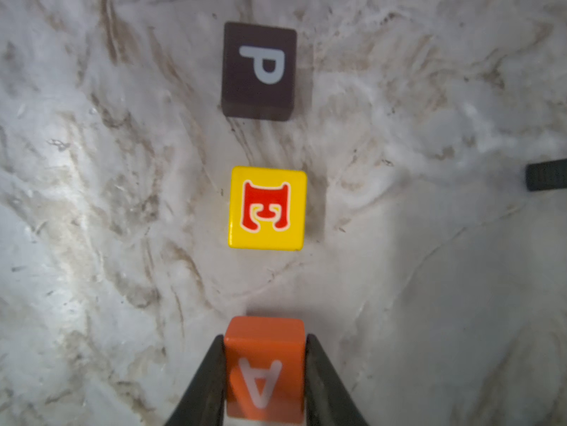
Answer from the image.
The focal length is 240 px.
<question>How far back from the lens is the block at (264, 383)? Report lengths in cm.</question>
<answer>8.4 cm.</answer>
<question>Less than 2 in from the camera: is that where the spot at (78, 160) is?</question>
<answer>No.</answer>
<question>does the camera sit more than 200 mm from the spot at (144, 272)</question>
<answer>No.</answer>
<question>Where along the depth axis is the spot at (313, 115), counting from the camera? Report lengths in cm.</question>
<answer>11.2 cm.</answer>
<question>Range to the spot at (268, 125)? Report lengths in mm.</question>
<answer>109 mm.</answer>
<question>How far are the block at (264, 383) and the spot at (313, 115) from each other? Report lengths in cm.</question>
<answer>10.4 cm.</answer>
